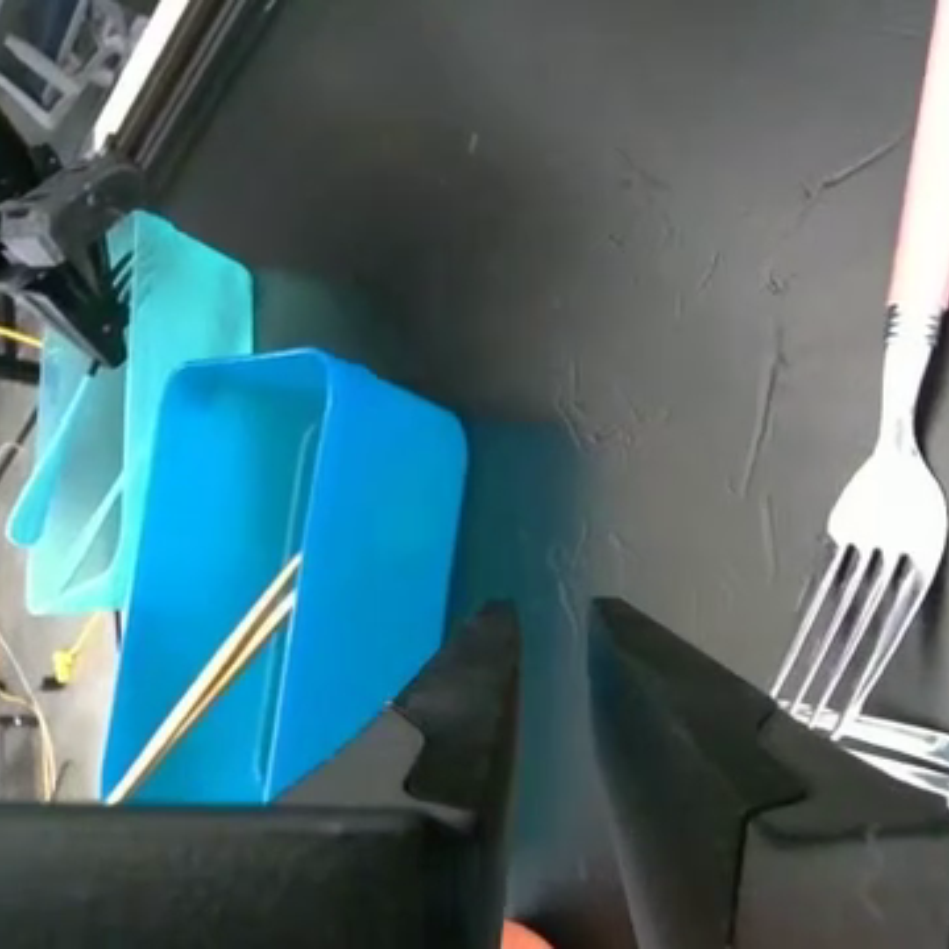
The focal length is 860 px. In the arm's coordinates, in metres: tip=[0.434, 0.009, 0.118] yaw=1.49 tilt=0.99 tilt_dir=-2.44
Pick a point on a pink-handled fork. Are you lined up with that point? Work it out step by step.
Pink-handled fork: pixel (902, 396)
Where the gripper would land, going straight down: (915, 673)
Gap right in the picture ≈ 0.010 m
Gap up in the picture ≈ 0.060 m
Picture right, in the arm's axes = (cos(yaw), sin(yaw)) = (cos(1.49), sin(1.49)) = (0.081, 0.997)
Picture up, in the arm's axes = (-sin(yaw), cos(yaw)) = (-0.997, 0.081)
Move = gap right * picture right + gap up * picture up = 0.010 * (0.081, 0.997) + 0.060 * (-0.997, 0.081) = (-0.059, 0.015) m
New position = tip + move = (0.434, 0.009) + (-0.059, 0.015) = (0.375, 0.024) m
Length of the move = sqrt((-0.059)^2 + 0.015^2) = 0.061 m
Lined up (within 0.02 m)? 0.061 >= 0.02, so no
